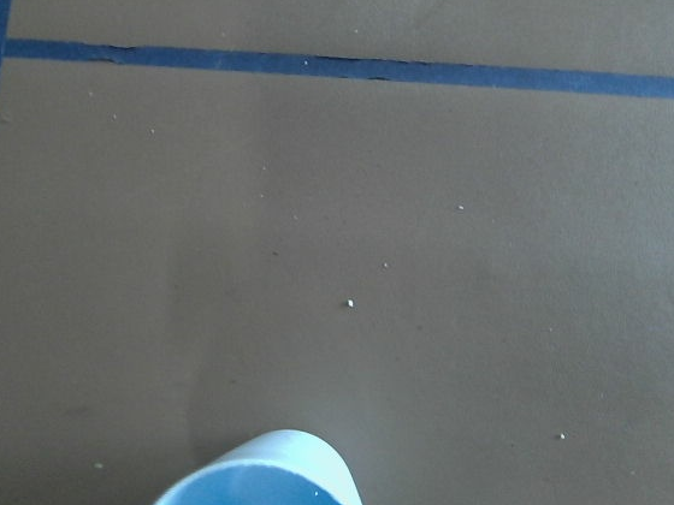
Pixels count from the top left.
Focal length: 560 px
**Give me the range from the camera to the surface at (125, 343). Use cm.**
about 25.4 centimeters

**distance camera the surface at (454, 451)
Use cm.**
about 24.4 centimeters

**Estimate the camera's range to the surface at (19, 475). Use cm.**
about 25.1 centimeters

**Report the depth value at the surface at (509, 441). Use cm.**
about 24.4 centimeters

